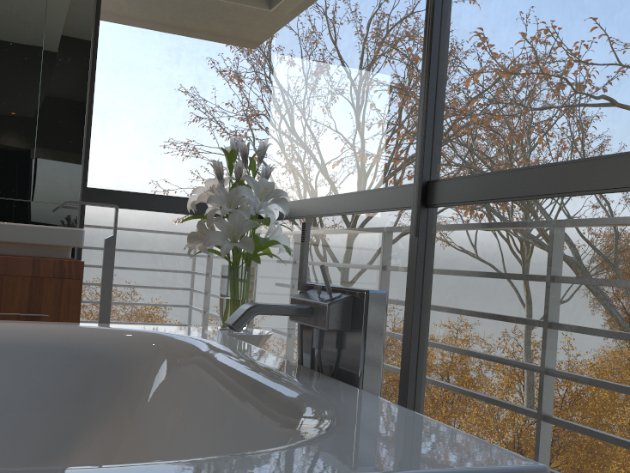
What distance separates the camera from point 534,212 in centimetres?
1202

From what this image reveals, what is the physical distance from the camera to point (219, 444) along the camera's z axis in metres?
1.79

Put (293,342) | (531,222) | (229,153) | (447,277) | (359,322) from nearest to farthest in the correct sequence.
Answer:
(359,322)
(229,153)
(447,277)
(531,222)
(293,342)

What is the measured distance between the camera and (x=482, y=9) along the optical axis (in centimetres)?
402

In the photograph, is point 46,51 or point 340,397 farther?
point 46,51

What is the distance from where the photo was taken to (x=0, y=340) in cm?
244

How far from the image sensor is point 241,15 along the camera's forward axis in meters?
10.2

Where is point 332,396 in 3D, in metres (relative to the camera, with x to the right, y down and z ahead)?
(0.04, 0.32, 1.52)

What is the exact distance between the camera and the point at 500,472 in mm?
1024

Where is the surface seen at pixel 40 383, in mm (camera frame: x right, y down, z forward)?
(-870, 467, 2443)

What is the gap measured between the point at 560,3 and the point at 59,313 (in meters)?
2.70

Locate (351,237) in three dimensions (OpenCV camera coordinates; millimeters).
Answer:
(1061, 27, 22036)

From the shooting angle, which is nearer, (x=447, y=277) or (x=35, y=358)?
(x=35, y=358)

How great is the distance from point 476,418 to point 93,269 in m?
44.2

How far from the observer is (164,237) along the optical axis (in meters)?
6.58

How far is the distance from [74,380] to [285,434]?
1.22m

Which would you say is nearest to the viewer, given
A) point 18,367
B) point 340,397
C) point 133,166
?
point 340,397

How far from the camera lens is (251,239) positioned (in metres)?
2.94

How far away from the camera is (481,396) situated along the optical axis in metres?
4.77

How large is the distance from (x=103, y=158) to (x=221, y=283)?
12.3ft

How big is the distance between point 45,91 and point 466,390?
3035 millimetres

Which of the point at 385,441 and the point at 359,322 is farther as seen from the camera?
the point at 359,322

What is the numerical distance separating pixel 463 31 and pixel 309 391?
301 cm
